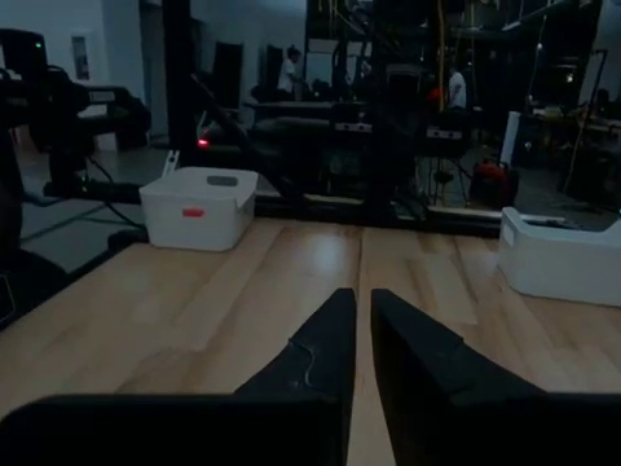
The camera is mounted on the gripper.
For the spot at pixel (373, 115) versus the spot at pixel (524, 388), closer to the camera is the spot at pixel (524, 388).
The front-to-back separation from the spot at pixel (172, 354) back to the spot at pixel (114, 310) is 6.3 cm.
Looking at the spot at pixel (184, 211) and the spot at pixel (541, 386), the camera sits closer to the spot at pixel (541, 386).
From the spot at pixel (373, 115) to the spot at pixel (172, 354) it is 40.0 cm.
Seen from the camera, the spot at pixel (467, 378) lies at a depth of 6.1 cm.
The spot at pixel (541, 386) lies at a distance from the spot at pixel (524, 388) of about 36.6 cm.
distance from the spot at pixel (467, 378) to the spot at pixel (184, 211) is roughly 56.0 cm
